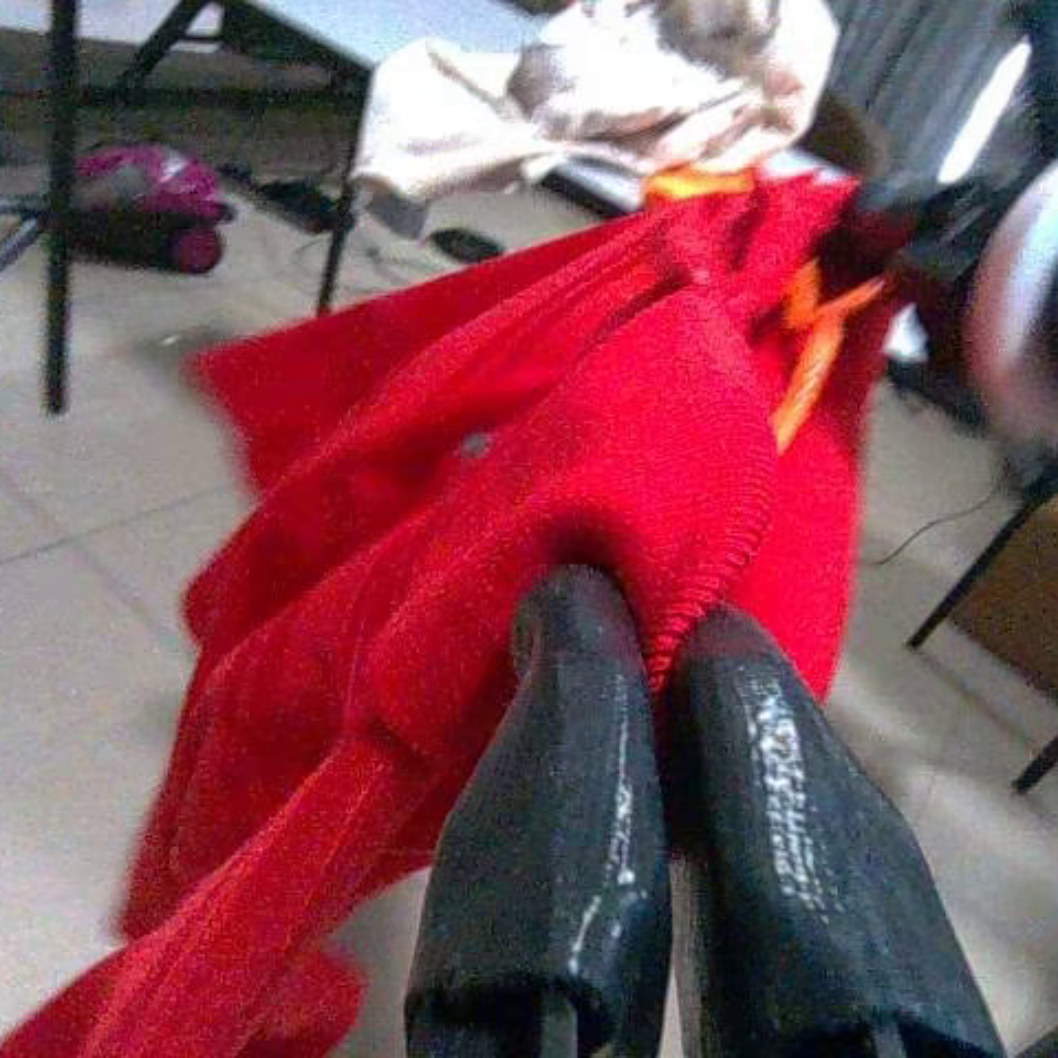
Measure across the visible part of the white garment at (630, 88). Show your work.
Physical span ≈ 40.5 cm
Edge pixels: (367, 114), (828, 69)
Apparent span = √((828 − 367)² + (114 − 69)²) = 463 px
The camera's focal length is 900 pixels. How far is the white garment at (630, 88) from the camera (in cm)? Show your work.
Depth = focal length × physical span / apparent span = 900 × 40.5 / 463 = 78.7 cm
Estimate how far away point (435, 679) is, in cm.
11.1
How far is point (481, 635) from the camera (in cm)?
10.7
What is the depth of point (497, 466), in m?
0.136
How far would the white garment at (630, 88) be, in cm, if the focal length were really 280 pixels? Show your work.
Depth = focal length × physical span / apparent span = 280 × 40.5 / 463 = 24.5 cm
